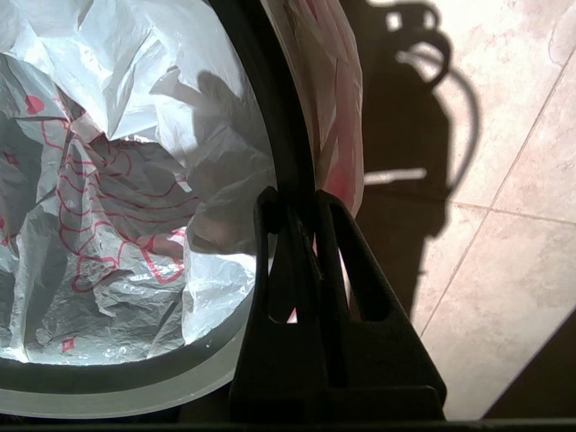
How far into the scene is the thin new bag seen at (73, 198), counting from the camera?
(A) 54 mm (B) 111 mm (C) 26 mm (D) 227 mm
(D)
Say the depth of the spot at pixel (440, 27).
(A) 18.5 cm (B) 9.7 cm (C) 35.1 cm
(C)
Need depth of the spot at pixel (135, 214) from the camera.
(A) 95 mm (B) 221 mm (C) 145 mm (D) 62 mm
(B)
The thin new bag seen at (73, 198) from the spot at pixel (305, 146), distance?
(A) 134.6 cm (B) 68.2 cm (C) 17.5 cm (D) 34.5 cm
(C)
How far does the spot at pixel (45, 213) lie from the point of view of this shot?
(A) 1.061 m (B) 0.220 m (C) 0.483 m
(B)
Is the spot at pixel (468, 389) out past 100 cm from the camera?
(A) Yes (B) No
(B)
